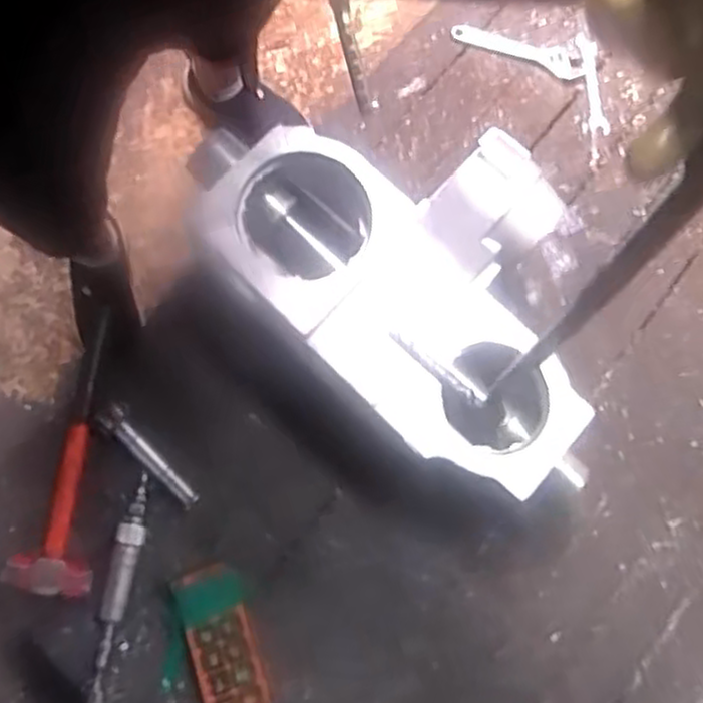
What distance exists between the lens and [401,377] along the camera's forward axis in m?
0.86

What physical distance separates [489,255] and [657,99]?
43.4 centimetres

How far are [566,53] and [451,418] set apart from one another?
1.875ft

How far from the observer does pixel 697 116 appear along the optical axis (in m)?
0.32

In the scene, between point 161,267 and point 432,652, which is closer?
point 432,652

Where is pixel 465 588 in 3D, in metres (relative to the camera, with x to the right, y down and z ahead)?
(0.124, 0.258, 0.973)

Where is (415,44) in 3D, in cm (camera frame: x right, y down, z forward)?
(9.3, -44.7, 107.2)

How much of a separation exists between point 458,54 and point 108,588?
0.83 m

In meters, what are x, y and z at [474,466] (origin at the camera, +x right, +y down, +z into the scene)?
(0.123, 0.110, 0.859)

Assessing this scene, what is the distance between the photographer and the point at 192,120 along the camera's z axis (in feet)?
4.29

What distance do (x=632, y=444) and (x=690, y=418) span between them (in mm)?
84

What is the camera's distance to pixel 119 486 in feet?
3.14

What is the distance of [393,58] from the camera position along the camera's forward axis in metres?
1.07

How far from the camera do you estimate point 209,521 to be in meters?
0.96

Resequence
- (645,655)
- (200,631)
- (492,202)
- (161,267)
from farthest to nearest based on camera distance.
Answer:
(161,267) → (645,655) → (200,631) → (492,202)

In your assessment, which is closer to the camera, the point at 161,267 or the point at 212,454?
the point at 212,454

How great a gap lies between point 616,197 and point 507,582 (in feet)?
1.68

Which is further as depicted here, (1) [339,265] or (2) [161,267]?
(2) [161,267]

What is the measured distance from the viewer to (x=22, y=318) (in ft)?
4.10

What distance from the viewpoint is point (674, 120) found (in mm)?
328

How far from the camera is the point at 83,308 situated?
1202 mm

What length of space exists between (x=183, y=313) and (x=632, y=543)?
2.011 feet

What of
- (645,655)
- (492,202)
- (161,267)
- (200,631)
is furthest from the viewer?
(161,267)
